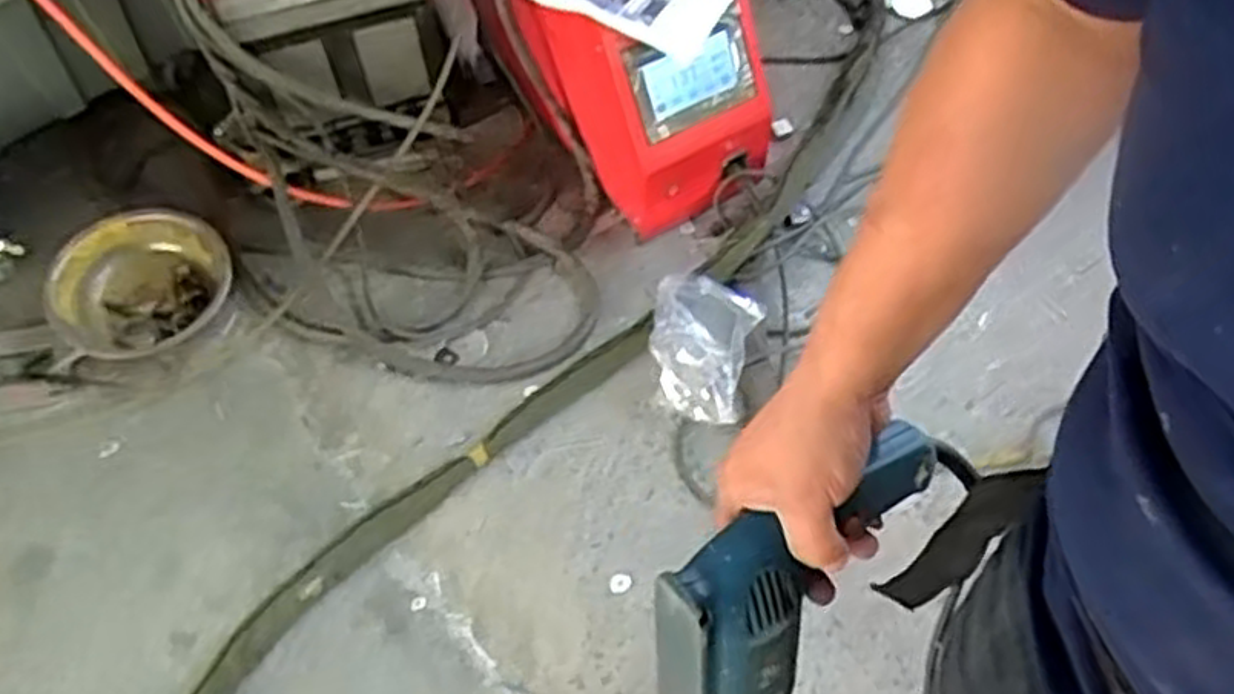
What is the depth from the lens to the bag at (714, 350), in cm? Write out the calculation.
Edges: (708, 275), (708, 425)
True size across the line of sight ≈ 23.1 cm
Apparent size = 425 - 275 = 150 px
Focal length ≈ 990 px
Depth = focal length * true size / apparent size = 990 * 23.1 / 150 = 152.5 cm
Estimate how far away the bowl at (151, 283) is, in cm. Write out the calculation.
Edges: (44, 283), (233, 283)
True size across the line of sight ≈ 30.1 cm
Apparent size = 233 - 44 = 189 px
Depth = focal length * true size / apparent size = 990 * 30.1 / 189 = 157.7 cm
